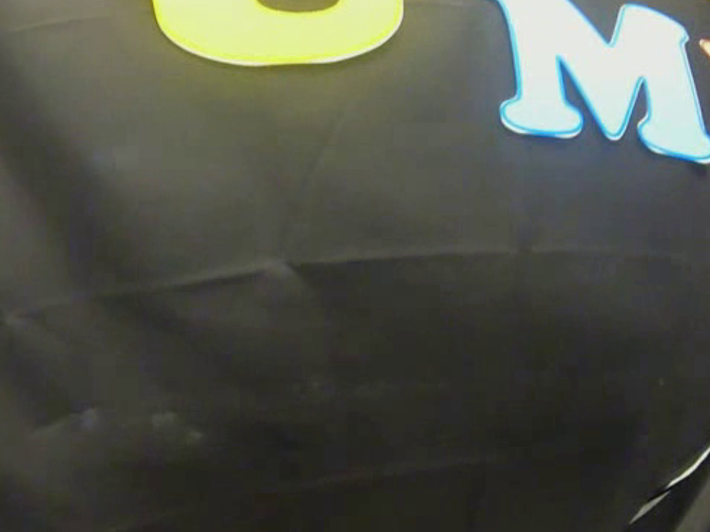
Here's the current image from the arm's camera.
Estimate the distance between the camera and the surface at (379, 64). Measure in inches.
19.4

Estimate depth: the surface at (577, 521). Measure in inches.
30.1

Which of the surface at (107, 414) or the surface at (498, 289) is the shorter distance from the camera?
surface at (107, 414)

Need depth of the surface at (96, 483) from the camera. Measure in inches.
19.8

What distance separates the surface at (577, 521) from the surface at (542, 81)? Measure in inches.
35.3

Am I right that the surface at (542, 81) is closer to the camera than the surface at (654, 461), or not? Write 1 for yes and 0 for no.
1

